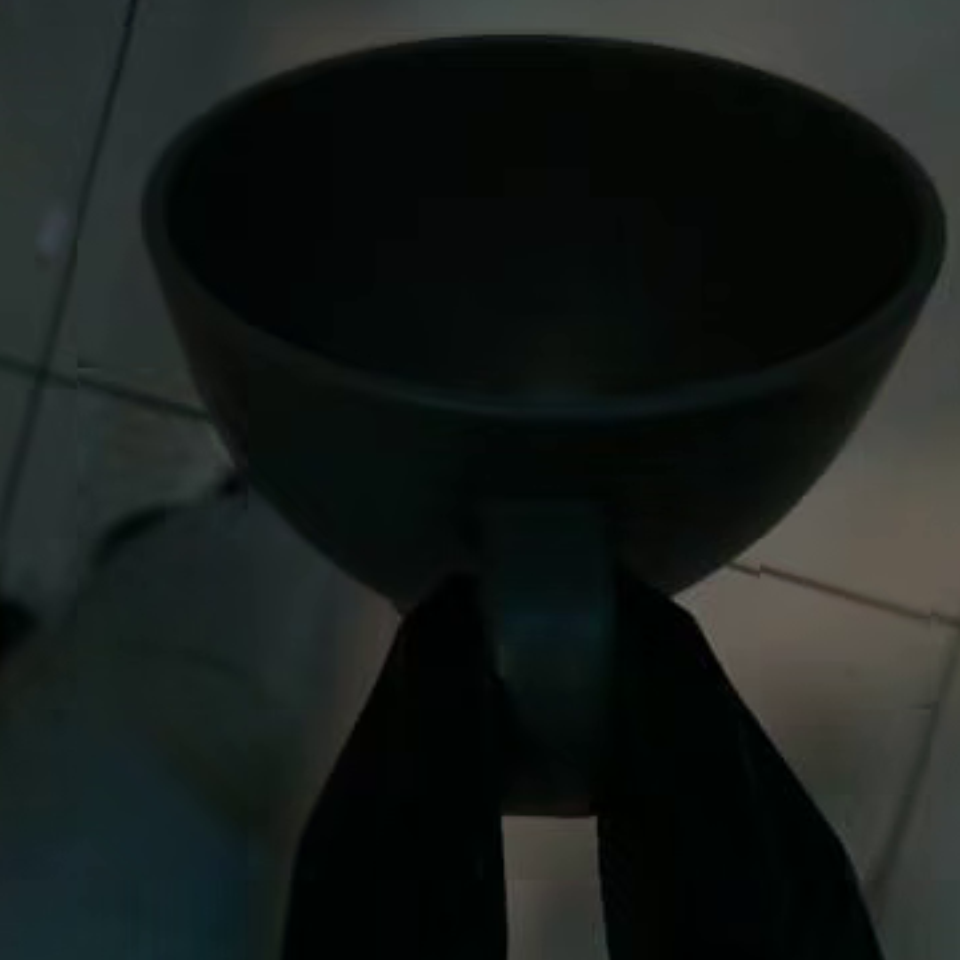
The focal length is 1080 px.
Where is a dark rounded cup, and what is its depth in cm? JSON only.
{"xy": [622, 364], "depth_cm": 16.9}
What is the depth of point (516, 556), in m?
0.092
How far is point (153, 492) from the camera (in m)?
0.628
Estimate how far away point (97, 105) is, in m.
0.644
